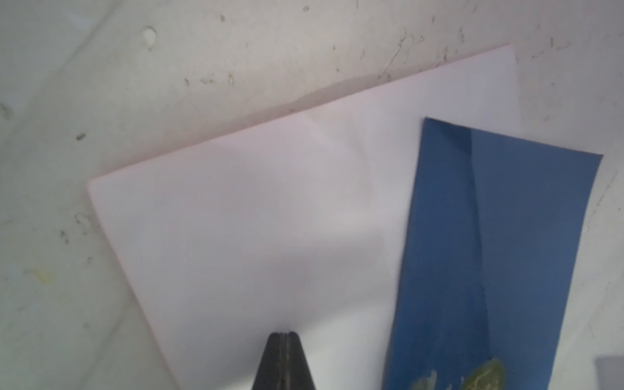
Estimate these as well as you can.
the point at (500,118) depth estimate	12.5 cm
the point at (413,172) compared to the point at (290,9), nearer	the point at (290,9)
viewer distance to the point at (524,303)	14.4 cm
